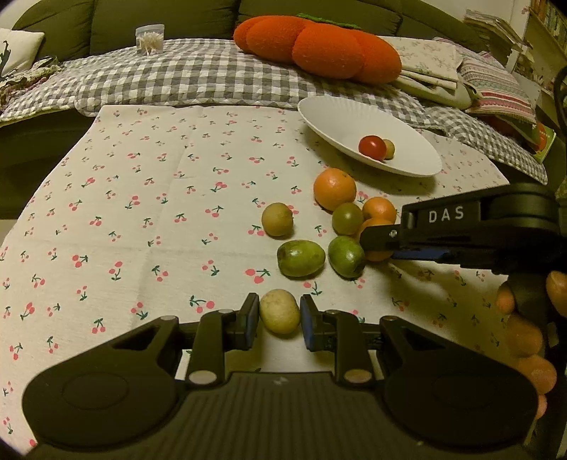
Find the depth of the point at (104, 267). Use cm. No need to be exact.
About 17 cm.

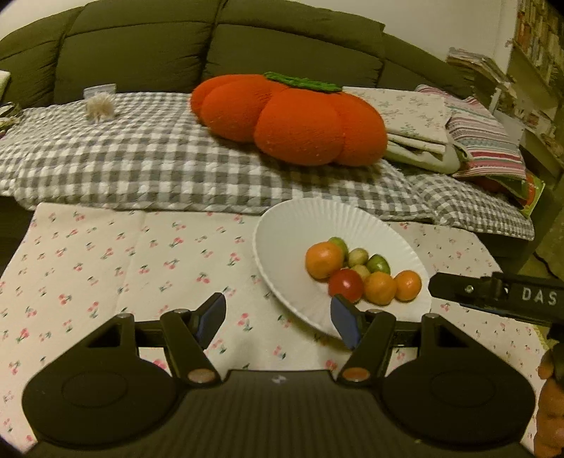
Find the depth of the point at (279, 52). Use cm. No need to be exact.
About 67 cm.

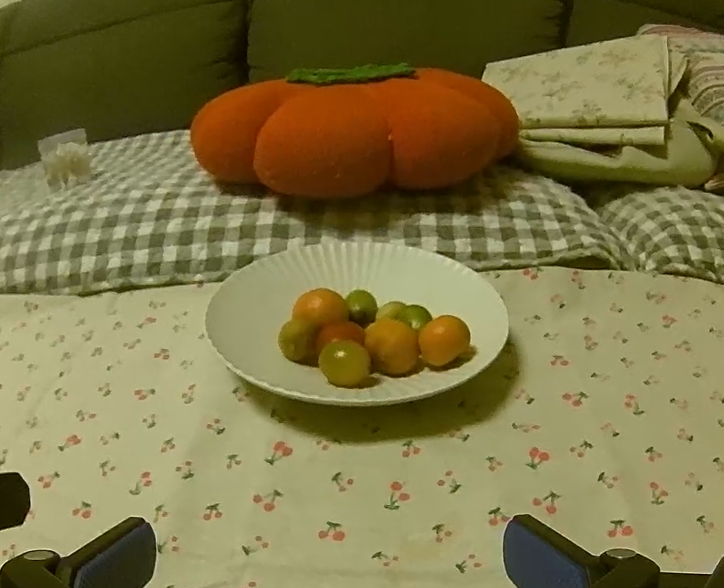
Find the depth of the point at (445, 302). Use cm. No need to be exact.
About 41 cm.

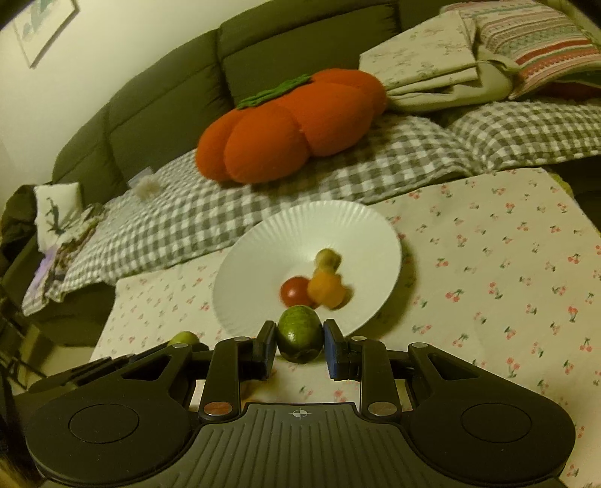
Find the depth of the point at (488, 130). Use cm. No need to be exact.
About 33 cm.

